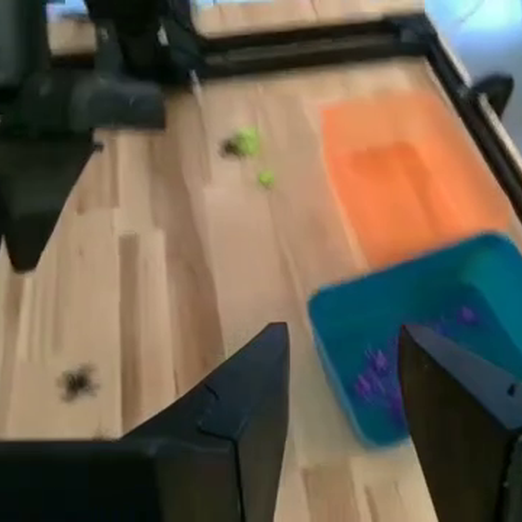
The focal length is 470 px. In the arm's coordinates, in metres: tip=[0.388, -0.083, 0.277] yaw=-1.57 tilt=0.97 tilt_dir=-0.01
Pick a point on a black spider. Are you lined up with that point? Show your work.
Black spider: pixel (76, 382)
Where the gripper would land if lowered vertically: (315, 507)
Error right in the image ≈ -0.198 m
Error up in the image ≈ 0.091 m
Image right, in the arm's axes = (cos(yaw), sin(yaw)) = (cos(-1.57), sin(-1.57)) = (0.001, -1.000)
Image up, in the arm's axes = (-sin(yaw), cos(yaw)) = (1.000, 0.001)
Move = error right * image right + error up * image up = -0.198 * (0.001, -1.000) + 0.091 * (1.000, 0.001) = (0.091, 0.198) m
New position = tip + move = (0.388, -0.083) + (0.091, 0.198) = (0.479, 0.115) m
Length of the move = sqrt(0.091^2 + 0.198^2) = 0.218 m
Lined up (within 0.02 m)? 0.218 >= 0.02, so no
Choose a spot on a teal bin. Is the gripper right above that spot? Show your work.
Teal bin: pixel (466, 290)
Where the gripper would land if lowered vertically: (315, 507)
Error right in the image ≈ 0.141 m
Error up in the image ≈ 0.180 m
Image right, in the arm's axes = (cos(yaw), sin(yaw)) = (cos(-1.57), sin(-1.57)) = (0.001, -1.000)
Image up, in the arm's axes = (-sin(yaw), cos(yaw)) = (1.000, 0.001)
Move = error right * image right + error up * image up = 0.141 * (0.001, -1.000) + 0.180 * (1.000, 0.001) = (0.180, -0.141) m
New position = tip + move = (0.388, -0.083) + (0.180, -0.141) = (0.568, -0.224) m
Length of the move = sqrt(0.180^2 + (-0.141)^2) = 0.229 m
Lined up (within 0.02 m)? 0.229 >= 0.02, so no
